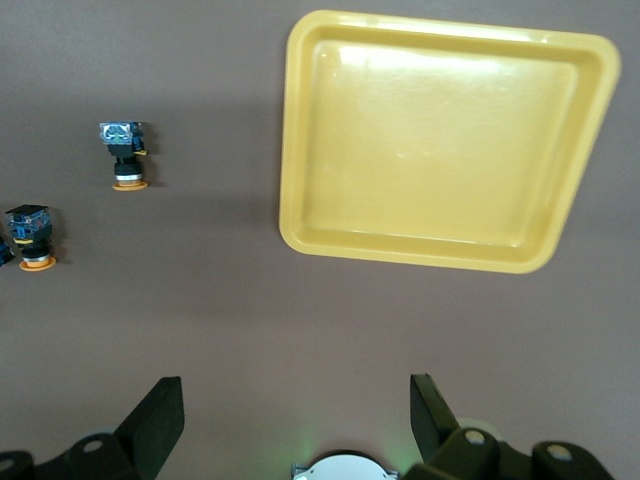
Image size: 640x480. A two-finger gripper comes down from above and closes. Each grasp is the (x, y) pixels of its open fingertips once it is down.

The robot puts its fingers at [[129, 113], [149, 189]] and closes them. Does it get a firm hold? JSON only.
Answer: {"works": true}

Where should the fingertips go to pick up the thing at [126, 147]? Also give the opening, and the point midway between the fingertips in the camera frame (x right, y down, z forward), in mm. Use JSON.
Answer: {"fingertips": [[106, 157], [163, 154]], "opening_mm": 70, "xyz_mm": [-222, -102, 456]}

